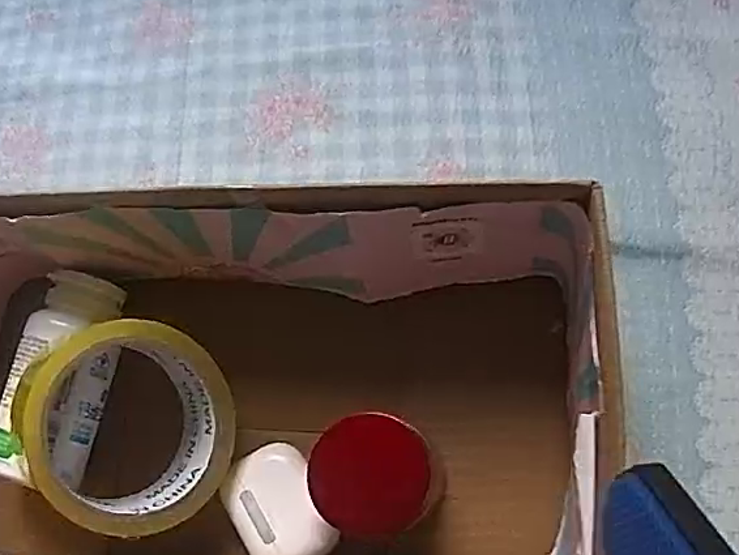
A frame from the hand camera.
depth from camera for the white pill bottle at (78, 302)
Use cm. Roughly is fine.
About 38 cm from the camera.
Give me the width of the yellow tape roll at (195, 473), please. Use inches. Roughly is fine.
roughly 4 in
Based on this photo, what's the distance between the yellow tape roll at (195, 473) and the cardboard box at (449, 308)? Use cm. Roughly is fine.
I get 14 cm.
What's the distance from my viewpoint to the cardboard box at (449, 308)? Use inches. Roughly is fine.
Close to 14 in.
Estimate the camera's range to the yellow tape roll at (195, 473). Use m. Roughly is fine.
0.35 m or so.
